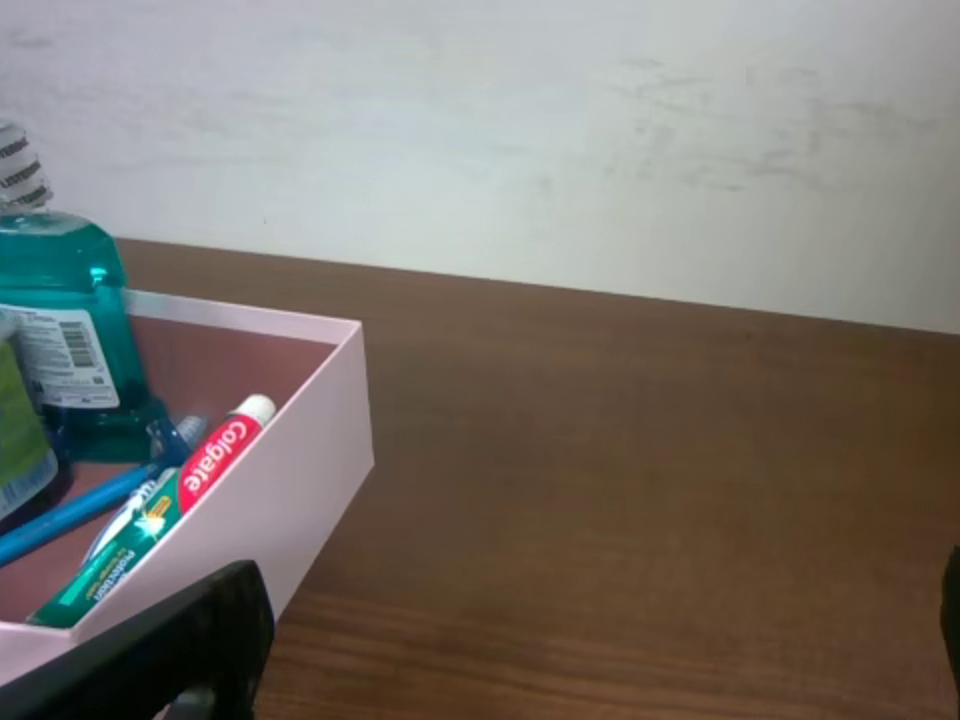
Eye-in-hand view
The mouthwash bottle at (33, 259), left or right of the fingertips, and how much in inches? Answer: left 9.8in
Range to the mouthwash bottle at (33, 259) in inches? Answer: roughly 11.4in
